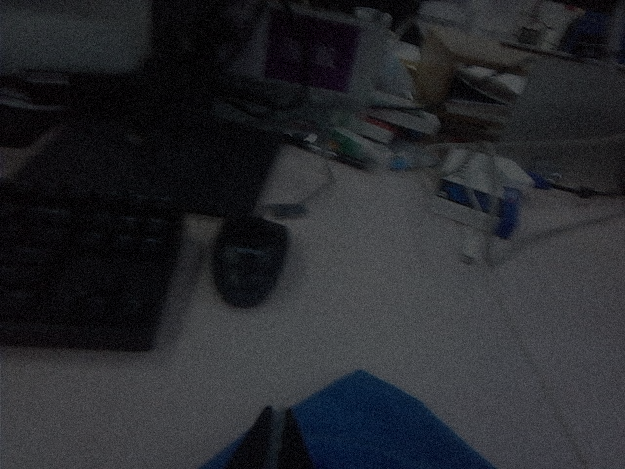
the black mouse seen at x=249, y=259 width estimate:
54 millimetres
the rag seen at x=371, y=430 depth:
239 millimetres
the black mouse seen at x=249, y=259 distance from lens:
337 millimetres
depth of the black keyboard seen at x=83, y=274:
300 millimetres
